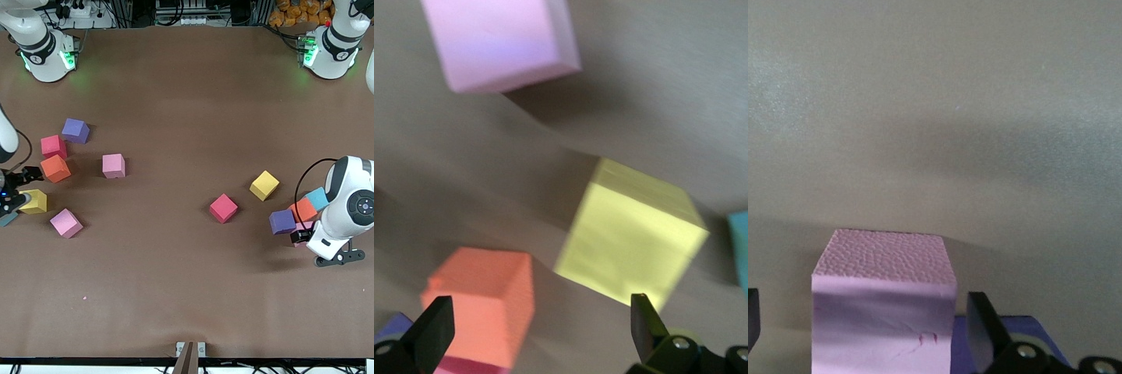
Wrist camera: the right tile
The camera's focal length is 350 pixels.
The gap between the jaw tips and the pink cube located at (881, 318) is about 2.2 cm.
